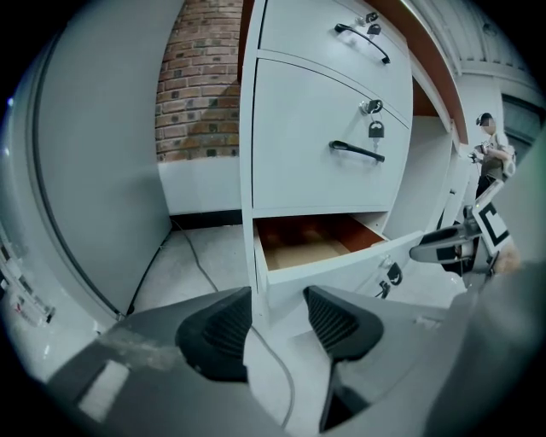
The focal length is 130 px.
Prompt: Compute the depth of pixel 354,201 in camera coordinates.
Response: 0.192 m

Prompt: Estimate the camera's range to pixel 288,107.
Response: 0.109 m

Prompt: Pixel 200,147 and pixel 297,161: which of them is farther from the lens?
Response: pixel 200,147

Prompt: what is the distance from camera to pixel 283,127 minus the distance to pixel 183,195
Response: -0.418 m

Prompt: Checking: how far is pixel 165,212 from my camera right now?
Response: 0.510 m

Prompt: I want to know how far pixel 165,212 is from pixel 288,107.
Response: 0.679 m

